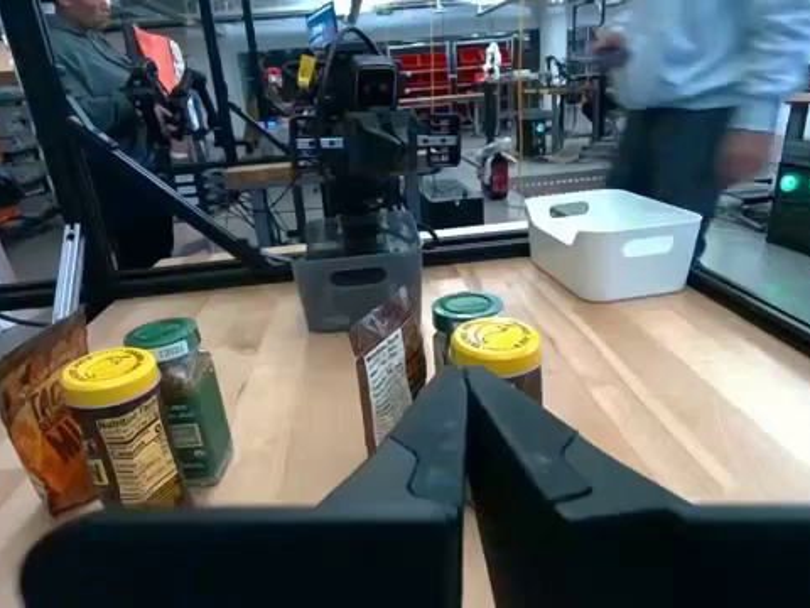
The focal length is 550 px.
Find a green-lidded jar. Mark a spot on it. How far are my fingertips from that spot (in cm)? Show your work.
Where the fingertips would meet: at (455, 400), depth: about 10.9 cm
Green-lidded jar: at (169, 336), depth: about 33.4 cm
Ahead = object depth - fingertip depth = 33.4 - 10.9 = 22.5 cm
Right of the fingertips: about -15.2 cm
Down from the fingertips: about 0.0 cm
Straight-line distance = sqrt(ahead^2 + right^2 + down^2) = sqrt(22.5^2 + (-15.2)^2 + 0.0^2) = 27.2 cm
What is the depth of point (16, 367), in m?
0.298
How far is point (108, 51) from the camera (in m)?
1.933
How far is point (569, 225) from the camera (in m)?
0.745
